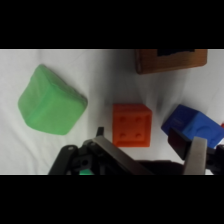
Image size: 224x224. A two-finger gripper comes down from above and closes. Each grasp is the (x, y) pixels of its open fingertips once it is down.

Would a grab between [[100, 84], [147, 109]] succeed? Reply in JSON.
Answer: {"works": false, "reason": "finger_hits_object"}

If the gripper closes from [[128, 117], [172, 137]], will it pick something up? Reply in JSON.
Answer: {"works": false, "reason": "finger_hits_object"}

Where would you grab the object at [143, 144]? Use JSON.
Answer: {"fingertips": [[106, 122], [152, 122]]}

